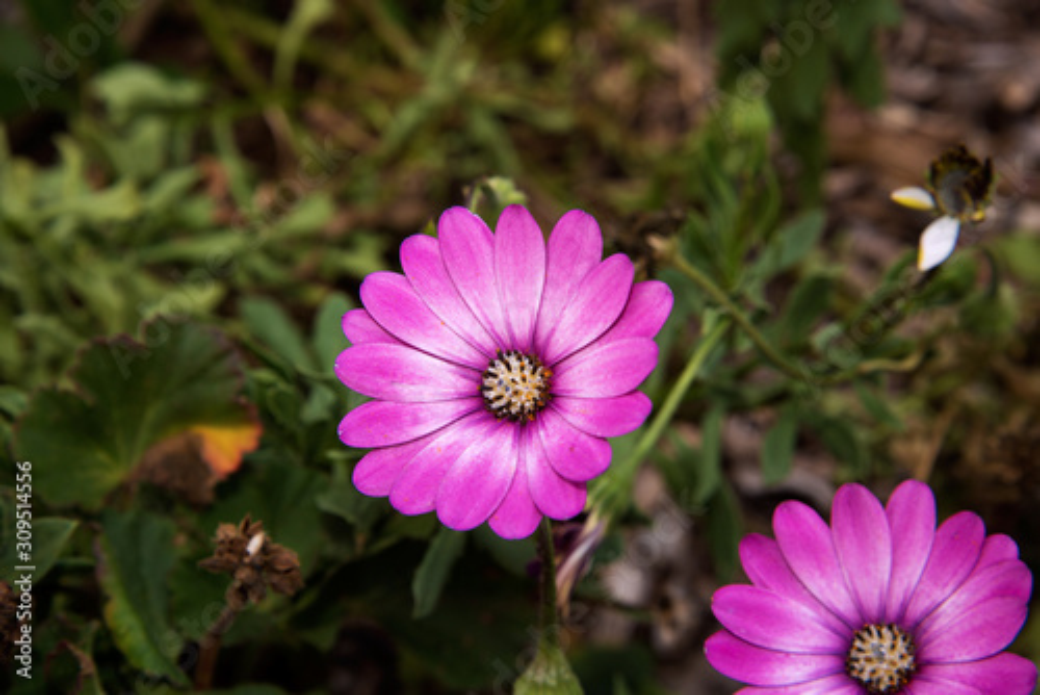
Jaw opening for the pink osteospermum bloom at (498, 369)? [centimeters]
5.9 centimeters
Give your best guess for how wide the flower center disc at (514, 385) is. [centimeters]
1.2 centimeters
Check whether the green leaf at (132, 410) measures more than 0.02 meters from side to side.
Yes
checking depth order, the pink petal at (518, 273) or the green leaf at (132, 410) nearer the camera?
The pink petal
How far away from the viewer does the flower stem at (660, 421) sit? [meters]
0.300 meters
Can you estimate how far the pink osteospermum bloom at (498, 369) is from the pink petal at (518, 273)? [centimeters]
1.8 centimeters
